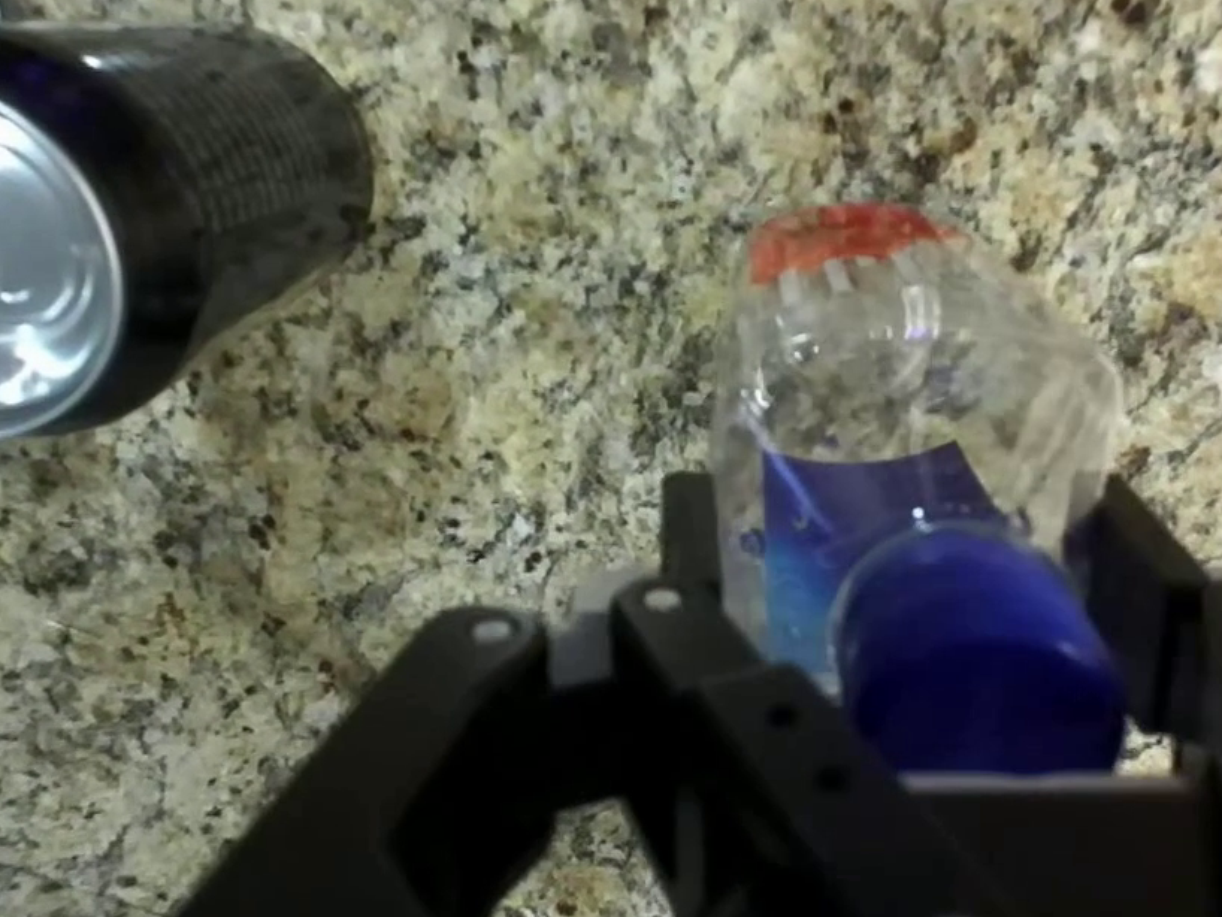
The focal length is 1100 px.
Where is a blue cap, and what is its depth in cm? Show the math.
Location: (982, 689)
Edges: (838, 651), (1107, 651)
Span in pixels = 1107 - 838 = 269 px
Physical span: about 3.0 cm
Distance from the camera = focal length * physical span / span in pixels = 1100 * 3.0 / 269 = 12.3 cm
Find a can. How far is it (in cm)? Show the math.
Location: (39, 196)
Edges: (54, 24), (54, 432)
Span in pixels = 432 - 24 = 408 px
Physical span: about 6.3 cm
Distance from the camera = focal length * physical span / span in pixels = 1100 * 6.3 / 408 = 17.0 cm
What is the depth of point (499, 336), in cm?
28.7
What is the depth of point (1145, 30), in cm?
26.1
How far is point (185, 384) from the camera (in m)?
0.291
